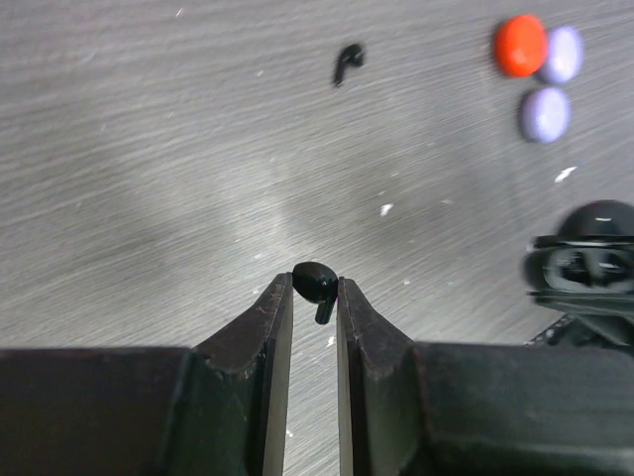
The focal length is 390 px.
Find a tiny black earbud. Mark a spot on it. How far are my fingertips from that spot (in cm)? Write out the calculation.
Where the fingertips would meet: pixel (311, 283), depth ≈ 14.9 cm
Tiny black earbud: pixel (315, 282), depth ≈ 13.7 cm
Forward = object depth − fingertip depth = 13.7 − 14.9 = -1.2 cm
Right of the fingertips ≈ 0.2 cm
Down from the fingertips ≈ -0.2 cm
Total distance = √(forward² + right² + down²) = √((-1.2)² + 0.2² + (-0.2)²) = 1.2 cm
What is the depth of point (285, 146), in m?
0.252
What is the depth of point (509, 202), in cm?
36.1
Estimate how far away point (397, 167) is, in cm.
29.5
